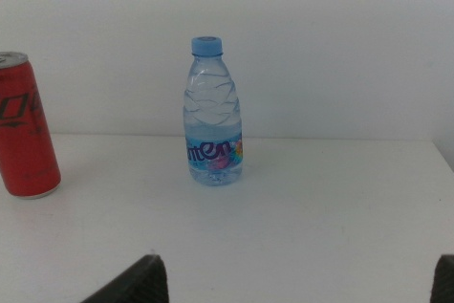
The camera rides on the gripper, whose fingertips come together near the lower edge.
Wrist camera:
| the red can at column 12, row 123 distance along gripper axis | 13.0 in. |
| the red can at column 12, row 123 lateral displacement relative to the gripper | Left: 10.9 in. |
